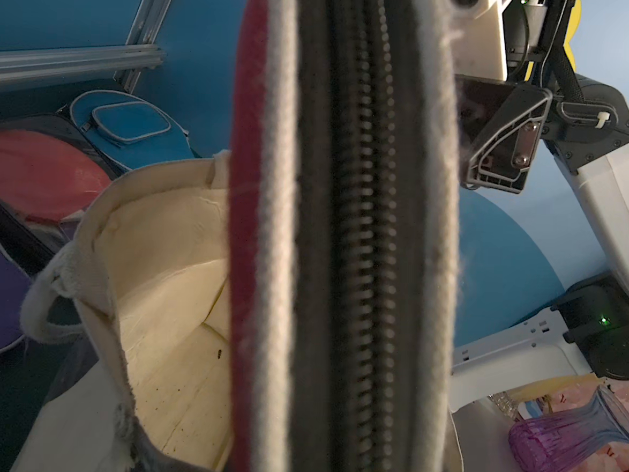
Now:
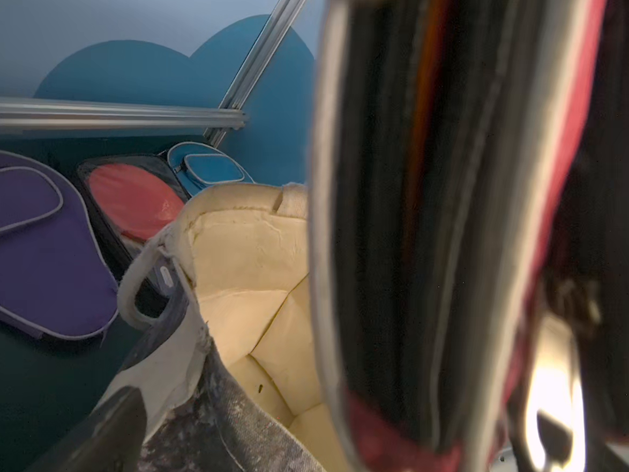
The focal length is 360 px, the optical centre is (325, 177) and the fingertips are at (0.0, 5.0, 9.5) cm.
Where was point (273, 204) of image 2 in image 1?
[205, 178]
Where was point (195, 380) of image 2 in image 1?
[122, 467]
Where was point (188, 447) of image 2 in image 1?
out of view
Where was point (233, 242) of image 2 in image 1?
[162, 226]
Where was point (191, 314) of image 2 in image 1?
[101, 375]
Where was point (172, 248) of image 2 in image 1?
[72, 284]
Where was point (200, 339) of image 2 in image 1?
[119, 426]
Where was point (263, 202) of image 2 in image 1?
[193, 179]
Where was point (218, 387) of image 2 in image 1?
[153, 471]
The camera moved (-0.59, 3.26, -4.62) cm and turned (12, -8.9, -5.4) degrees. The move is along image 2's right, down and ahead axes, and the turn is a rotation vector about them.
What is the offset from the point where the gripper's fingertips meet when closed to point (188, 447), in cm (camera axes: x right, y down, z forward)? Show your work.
In image 1: out of view, so can't triangulate
Estimated depth: about 19.2 cm
Right of the camera: about -7.3 cm
Down from the camera: about 13.4 cm
Offset = (right, down, depth) - fingertips = (-7.3, 13.4, 19.2) - (0.0, 5.0, 9.5) = (-7.3, 8.4, 9.7) cm
Between the fingers? no
